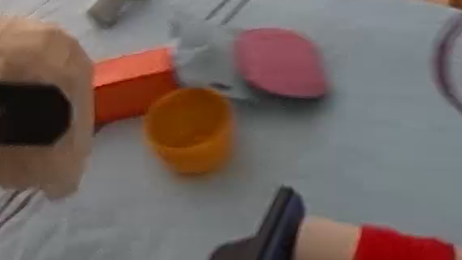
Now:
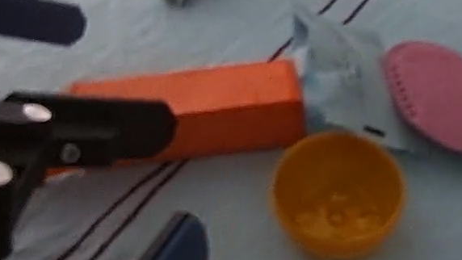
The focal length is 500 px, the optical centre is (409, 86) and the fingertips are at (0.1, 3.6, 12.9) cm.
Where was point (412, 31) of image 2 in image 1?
[268, 22]
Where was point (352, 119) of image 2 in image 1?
[201, 79]
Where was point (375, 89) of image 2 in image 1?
[224, 59]
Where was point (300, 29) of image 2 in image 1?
[175, 27]
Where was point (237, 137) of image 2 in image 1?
[130, 103]
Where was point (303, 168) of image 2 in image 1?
[165, 114]
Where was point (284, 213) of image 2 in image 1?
[153, 143]
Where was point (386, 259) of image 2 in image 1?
[227, 172]
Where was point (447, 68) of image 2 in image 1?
[286, 43]
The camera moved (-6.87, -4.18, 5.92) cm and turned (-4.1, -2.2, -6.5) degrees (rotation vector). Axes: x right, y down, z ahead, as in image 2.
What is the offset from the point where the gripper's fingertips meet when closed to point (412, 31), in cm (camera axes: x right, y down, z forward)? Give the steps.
Same point in image 1: (268, 22)
Lens distortion: small
Without the rotation = (268, 22) rotated by (4.1, 2.2, 6.5) degrees = (297, -28)
Disparity in x = 297 - 412 = -115 px
Pixels from centre = 297 - 409 = -112 px
Depth = (focal length * move right - pixels from centre * move ahead) / disparity = (500 * (-6.87) - (-112) * 5.92) / (-115) = (-3435 - (-663.04)) / (-115) = -2771.96 / (-115) = 24.1 cm
Right of the camera = (x - centre x) * depth / focal length = (412 - 409) * 24.1 / 500 = 0.1 cm
Down from the camera = (y - centre y) * depth / focal length = (31 - 86) * 24.1 / 500 = -2.7 cm
From the fingertips = (right, down, depth) - fingertips = (0.1, -2.7, 24.1) - (0.1, 3.6, 12.9) = (0.0, -6.3, 11.2) cm
Between the fingers? no
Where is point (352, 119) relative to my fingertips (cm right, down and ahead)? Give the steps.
Same point in image 1: (201, 79)
Lens distortion: too large to triangulate
Estimated depth ≈ 17.3 cm
Right of the camera = (x - centre x) * depth / focal length = (352 - 409) * 17.3 / 500 = -2.0 cm
Down from the camera = (y - centre y) * depth / focal length = (119 - 86) * 17.3 / 500 = 1.1 cm
From the fingertips = (right, down, depth) - fingertips = (-2.0, 1.1, 17.3) - (0.1, 3.6, 12.9) = (-2.1, -2.5, 4.4) cm
Between the fingers? no
